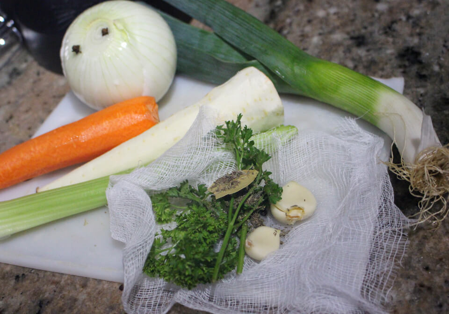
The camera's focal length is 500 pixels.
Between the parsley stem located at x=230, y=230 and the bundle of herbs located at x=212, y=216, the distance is 1.8 centimetres.
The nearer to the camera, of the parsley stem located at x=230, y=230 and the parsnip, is the parsley stem.
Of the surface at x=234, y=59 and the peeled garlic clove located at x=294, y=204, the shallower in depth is the peeled garlic clove located at x=294, y=204.
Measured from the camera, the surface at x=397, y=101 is 37.9 centimetres away.
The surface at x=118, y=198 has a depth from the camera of 34.4 centimetres.
